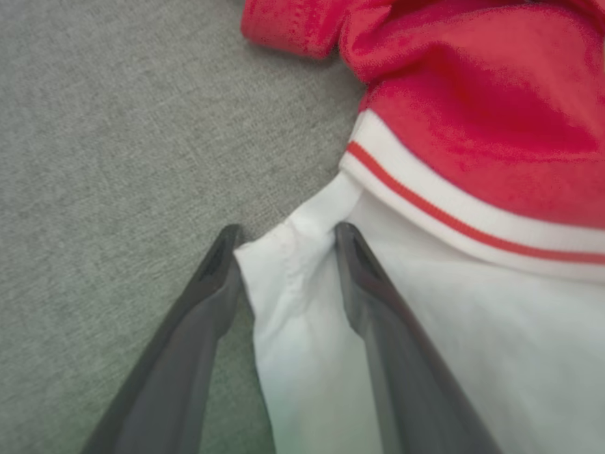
The picture puts the surface at (398, 227) at a depth of 10.3 cm.
In camera coordinates, the surface at (29, 297) has a depth of 8.8 cm.
Relative to the camera, the surface at (240, 377) sits at a depth of 9.2 cm.
In the real scene, the surface at (29, 297) and the surface at (176, 259) are separated by 4.3 cm, point to point.
The 3D distance between the surface at (498, 109) and the surface at (240, 377) comes to 10.6 cm.
